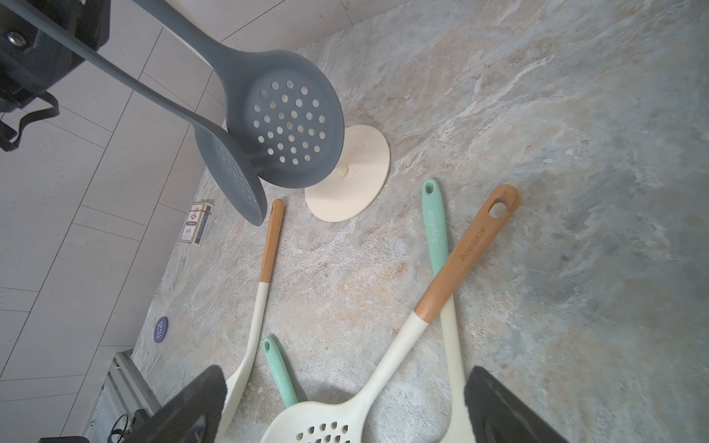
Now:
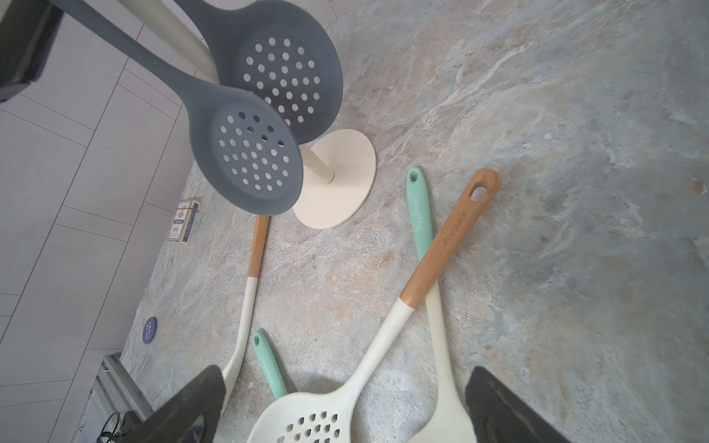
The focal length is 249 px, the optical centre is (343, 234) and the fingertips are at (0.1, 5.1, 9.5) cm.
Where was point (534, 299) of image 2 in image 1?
[553, 319]
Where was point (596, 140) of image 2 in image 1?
[621, 158]
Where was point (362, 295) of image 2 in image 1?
[374, 305]
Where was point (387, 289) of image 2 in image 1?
[400, 301]
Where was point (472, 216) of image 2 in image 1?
[491, 233]
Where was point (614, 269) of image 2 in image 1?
[639, 292]
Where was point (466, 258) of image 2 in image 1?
[482, 274]
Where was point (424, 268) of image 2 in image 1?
[440, 283]
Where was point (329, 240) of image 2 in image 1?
[341, 248]
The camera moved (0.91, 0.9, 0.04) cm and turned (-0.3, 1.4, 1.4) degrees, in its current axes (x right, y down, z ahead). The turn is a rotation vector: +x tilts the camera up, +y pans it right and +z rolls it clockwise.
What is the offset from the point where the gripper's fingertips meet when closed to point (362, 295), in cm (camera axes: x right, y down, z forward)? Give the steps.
In image 1: (374, 305)
Lens distortion: small
Corrected for the turn = (374, 305) rotated by (0.3, -1.4, -1.4) degrees = (369, 303)
Shift in y = 303 − 295 = 8 px, too small to triangulate
Depth ≈ 28.3 cm
Right of the camera ≈ 2.1 cm
Down from the camera ≈ 6.4 cm
From the fingertips = (right, down, depth) − fingertips = (2.1, 6.4, 28.3) − (0.1, 5.1, 9.5) = (2.0, 1.3, 18.8) cm
If I closed now, would that point be between the fingertips? no
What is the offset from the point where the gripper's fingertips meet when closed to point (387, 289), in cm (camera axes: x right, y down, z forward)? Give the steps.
In image 1: (400, 301)
Lens distortion: small
Corrected for the turn = (400, 301) rotated by (0.3, -1.4, -1.4) degrees = (395, 298)
Shift in y = 298 − 289 = 9 px, too small to triangulate
Depth ≈ 26.9 cm
Right of the camera ≈ 4.8 cm
Down from the camera ≈ 5.6 cm
From the fingertips = (right, down, depth) − fingertips = (4.8, 5.6, 26.9) − (0.1, 5.1, 9.5) = (4.7, 0.5, 17.4) cm
If I closed now, would that point be between the fingertips? no
